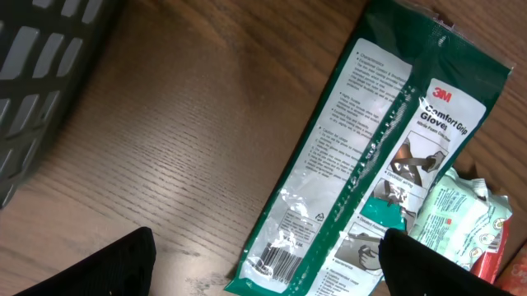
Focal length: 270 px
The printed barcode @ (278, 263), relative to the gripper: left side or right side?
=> right
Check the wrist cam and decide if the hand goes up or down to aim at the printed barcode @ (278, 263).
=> down
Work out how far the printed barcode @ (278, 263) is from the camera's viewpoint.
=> 25.1 cm
